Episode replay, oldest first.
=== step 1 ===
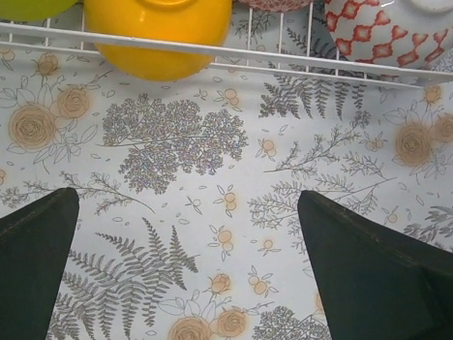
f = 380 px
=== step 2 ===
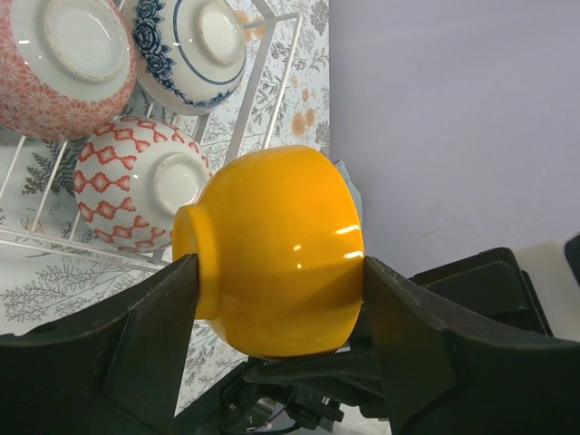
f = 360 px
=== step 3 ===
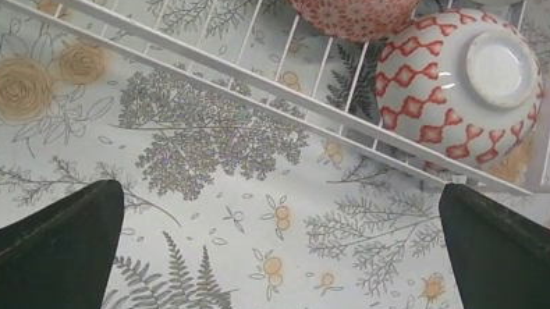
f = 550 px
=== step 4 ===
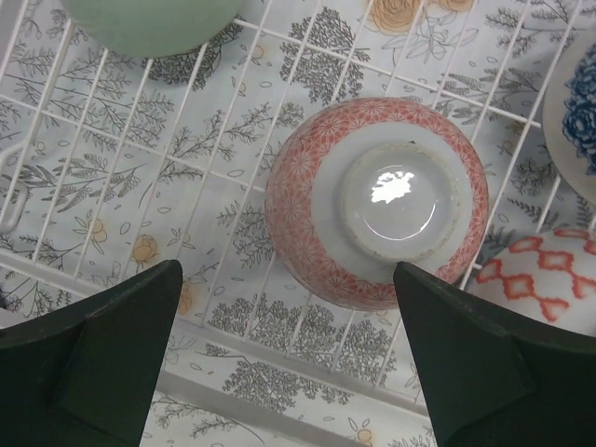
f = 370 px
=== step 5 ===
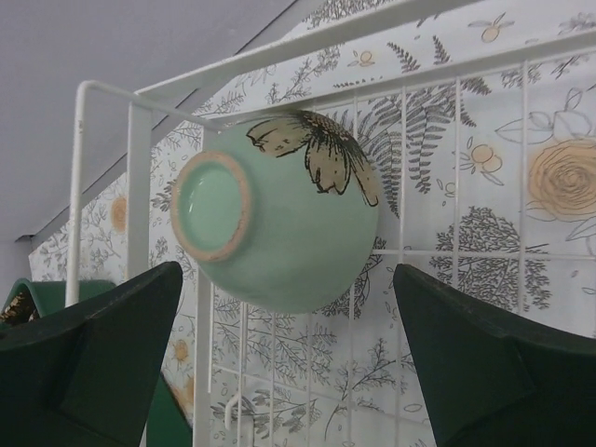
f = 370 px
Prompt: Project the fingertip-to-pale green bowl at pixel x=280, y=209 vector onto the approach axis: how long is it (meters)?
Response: 0.027

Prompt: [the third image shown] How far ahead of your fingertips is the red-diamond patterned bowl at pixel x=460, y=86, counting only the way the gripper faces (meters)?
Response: 0.148

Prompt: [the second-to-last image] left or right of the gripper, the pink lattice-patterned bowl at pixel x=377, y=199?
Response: right

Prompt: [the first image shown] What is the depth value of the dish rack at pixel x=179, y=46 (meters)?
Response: 0.238

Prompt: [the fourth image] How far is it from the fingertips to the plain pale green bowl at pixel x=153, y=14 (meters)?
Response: 0.141

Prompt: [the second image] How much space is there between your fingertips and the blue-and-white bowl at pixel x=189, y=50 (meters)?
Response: 0.212

